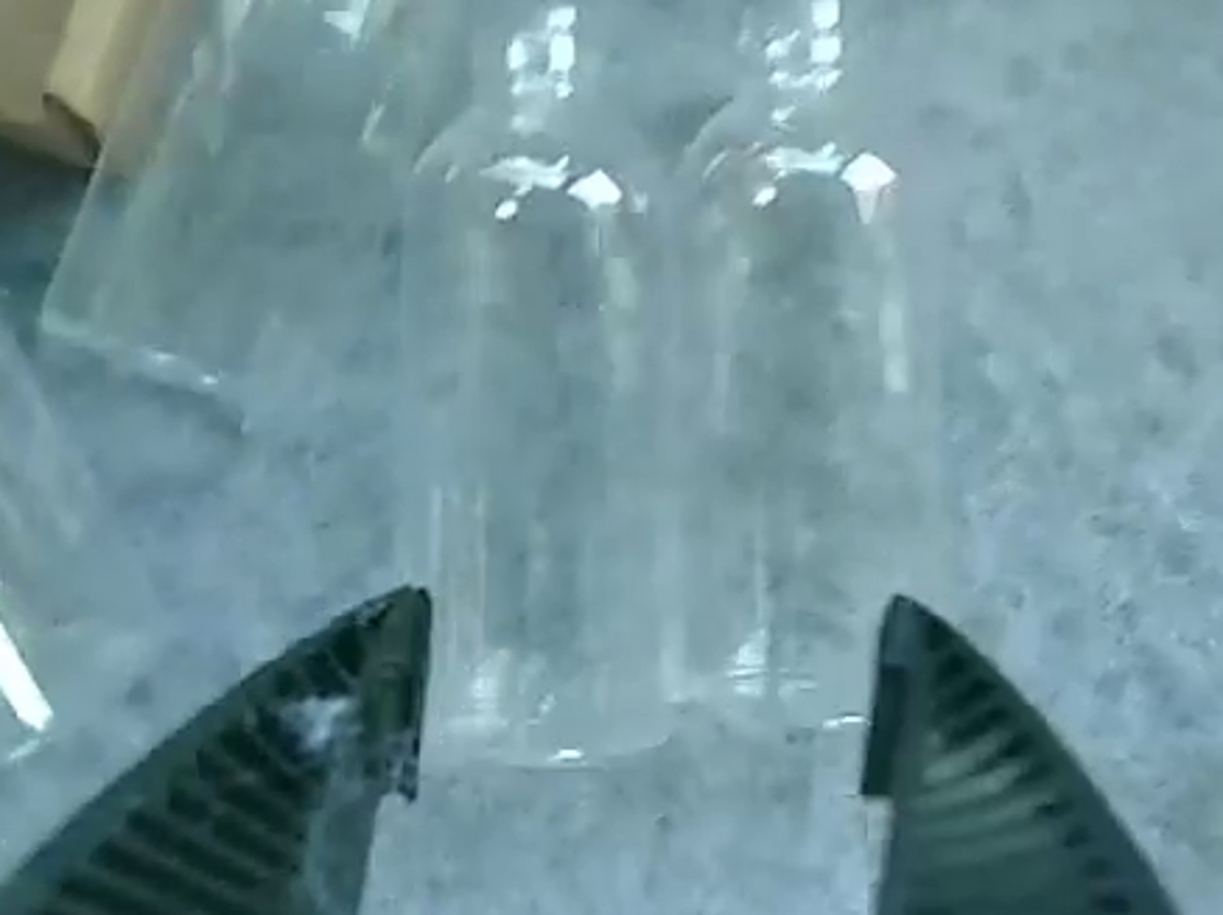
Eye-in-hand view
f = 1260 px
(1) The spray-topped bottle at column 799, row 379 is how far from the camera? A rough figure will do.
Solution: 9 in
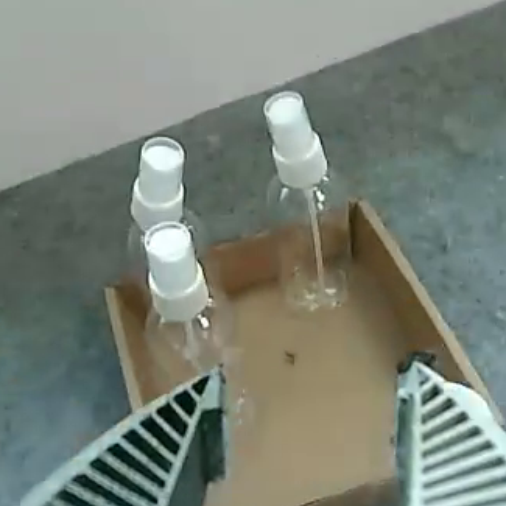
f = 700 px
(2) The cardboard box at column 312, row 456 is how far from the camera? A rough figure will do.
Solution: 14 in
